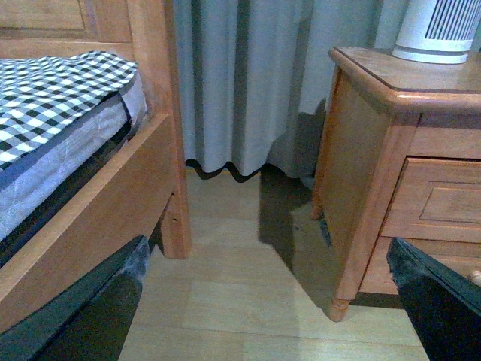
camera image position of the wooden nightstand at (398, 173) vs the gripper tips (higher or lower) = higher
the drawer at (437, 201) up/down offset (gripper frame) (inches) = down 6.7
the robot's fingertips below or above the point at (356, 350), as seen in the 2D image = above
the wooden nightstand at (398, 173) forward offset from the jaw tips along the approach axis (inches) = 11.8
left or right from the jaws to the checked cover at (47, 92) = left
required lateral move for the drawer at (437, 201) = right
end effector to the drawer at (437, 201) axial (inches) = 11.4
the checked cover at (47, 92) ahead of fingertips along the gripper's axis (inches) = 10.3
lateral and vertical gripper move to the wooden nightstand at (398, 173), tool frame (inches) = right 8.6 / down 5.1
